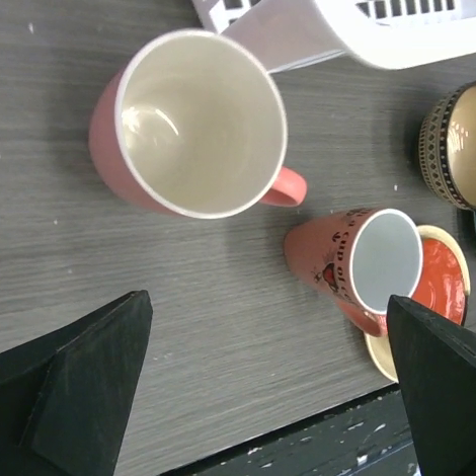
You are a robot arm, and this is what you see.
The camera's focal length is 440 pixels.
To reach the horizontal middle of the picture, the small brown bowl at pixel (466, 156) must slide left.
As seen in the photo, from the dish rack at pixel (398, 34) the gripper is off to the left.
Pushing the dish rack at pixel (398, 34) to the small brown bowl at pixel (466, 156) moves it, in depth from the camera, farther
The vertical direction in the picture that takes the small brown bowl at pixel (466, 156) to the dish rack at pixel (398, 34) is up.
